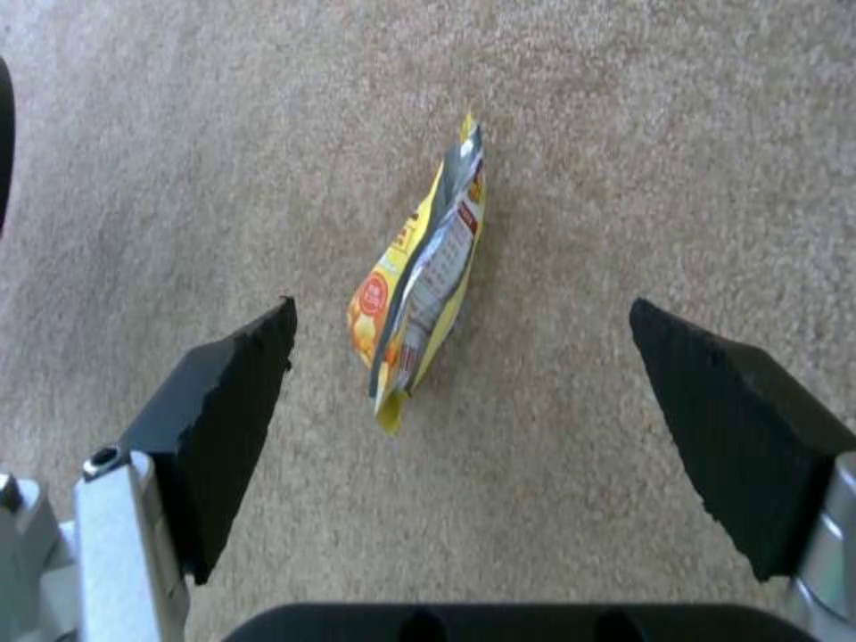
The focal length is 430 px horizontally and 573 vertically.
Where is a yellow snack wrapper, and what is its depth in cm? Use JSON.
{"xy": [419, 277], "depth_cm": 17.7}
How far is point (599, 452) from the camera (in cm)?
18.4
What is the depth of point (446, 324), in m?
0.207
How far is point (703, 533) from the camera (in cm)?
16.5
